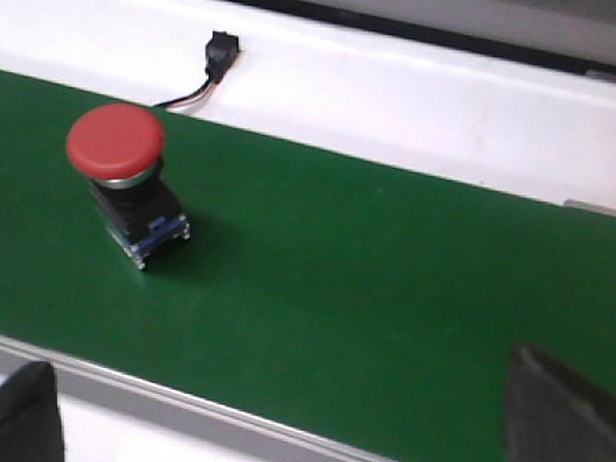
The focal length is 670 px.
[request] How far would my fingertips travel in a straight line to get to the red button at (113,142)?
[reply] 16.0 cm
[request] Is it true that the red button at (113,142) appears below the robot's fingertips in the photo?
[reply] no
